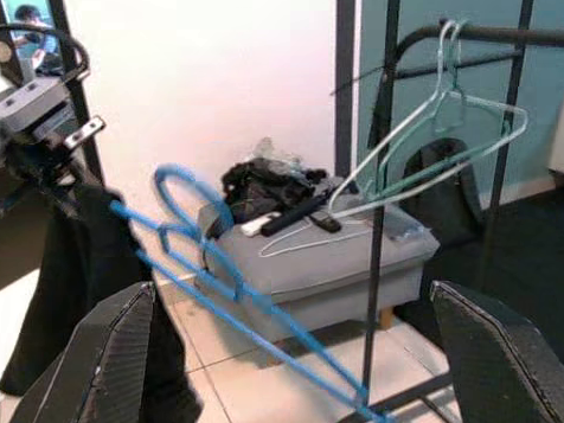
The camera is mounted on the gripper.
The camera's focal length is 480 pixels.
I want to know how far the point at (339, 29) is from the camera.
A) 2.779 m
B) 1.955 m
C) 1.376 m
C
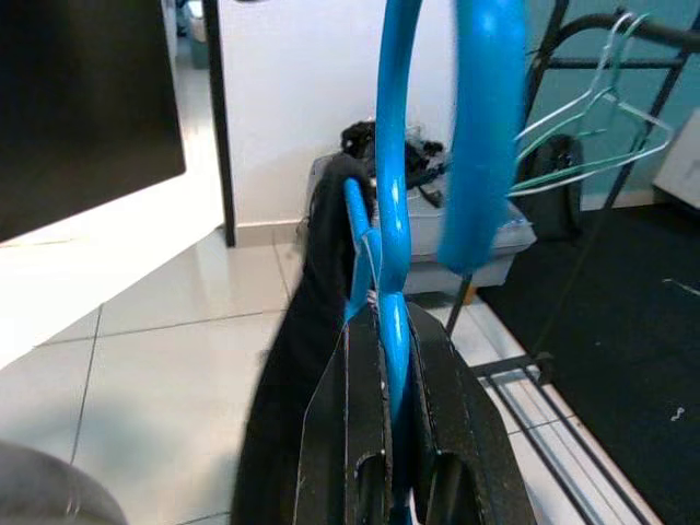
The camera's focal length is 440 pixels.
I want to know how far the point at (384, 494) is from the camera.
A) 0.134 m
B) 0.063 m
B
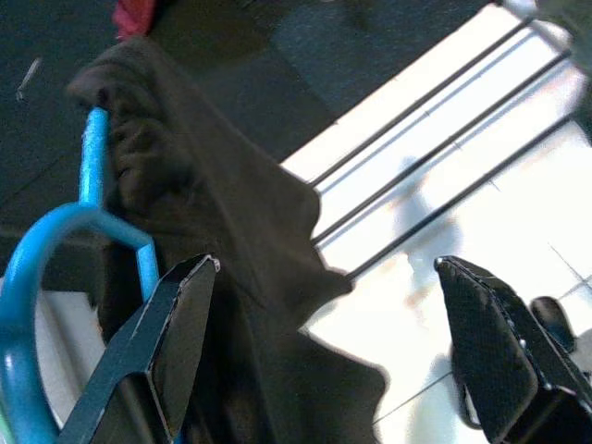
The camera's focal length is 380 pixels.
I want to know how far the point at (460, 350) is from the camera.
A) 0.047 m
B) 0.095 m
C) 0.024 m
B
